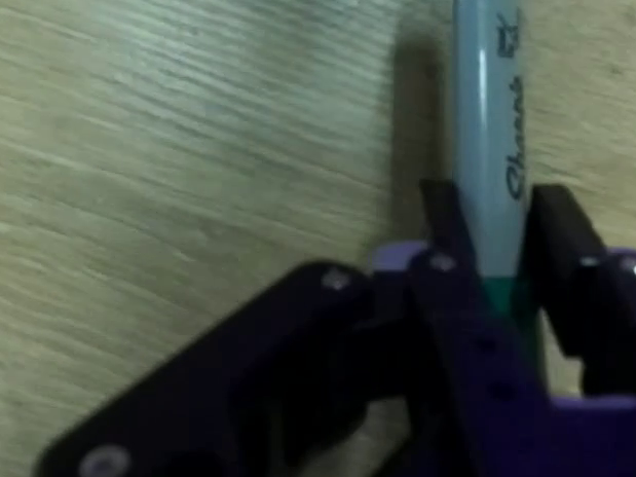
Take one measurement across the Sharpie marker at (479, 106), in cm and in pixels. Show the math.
True size ≈ 1.7 cm
Opposite edges: (446, 108), (522, 104)
Apparent size = √((522 − 446)² + (108 − 104)²) = 76 px
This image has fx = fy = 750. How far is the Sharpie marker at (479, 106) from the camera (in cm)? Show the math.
Distance = focal length × true size / apparent size = 750 × 1.7 / 76 = 16.8 cm
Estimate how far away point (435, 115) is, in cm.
21.5
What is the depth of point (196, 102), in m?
0.207
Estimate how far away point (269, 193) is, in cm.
20.7
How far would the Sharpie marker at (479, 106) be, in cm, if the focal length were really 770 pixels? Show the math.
Distance = focal length × true size / apparent size = 770 × 1.7 / 76 = 17.2 cm
